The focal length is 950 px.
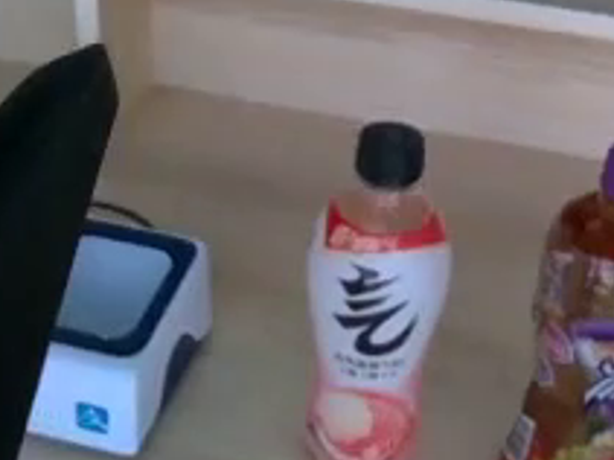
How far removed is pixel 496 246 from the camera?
617mm

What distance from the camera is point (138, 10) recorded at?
0.718 m

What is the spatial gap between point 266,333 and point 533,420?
195 mm

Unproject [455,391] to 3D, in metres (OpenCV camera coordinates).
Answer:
(0.082, 0.087, 0.524)

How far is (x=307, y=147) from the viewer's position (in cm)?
69.8

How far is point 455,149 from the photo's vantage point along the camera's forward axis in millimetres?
697

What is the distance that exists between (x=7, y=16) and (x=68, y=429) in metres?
0.435

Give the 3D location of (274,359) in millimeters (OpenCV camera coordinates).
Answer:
(-16, 72, 554)

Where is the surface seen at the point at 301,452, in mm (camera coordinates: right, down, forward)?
(-1, 111, 500)

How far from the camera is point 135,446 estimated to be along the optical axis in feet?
1.600

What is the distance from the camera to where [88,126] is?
0.380 ft

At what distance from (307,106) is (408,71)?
0.089m

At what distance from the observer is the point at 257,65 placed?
2.392 feet

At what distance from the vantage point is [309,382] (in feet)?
1.772

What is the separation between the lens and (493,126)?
71.0cm

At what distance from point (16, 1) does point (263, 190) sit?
0.959 ft

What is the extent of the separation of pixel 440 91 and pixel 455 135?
0.037 m
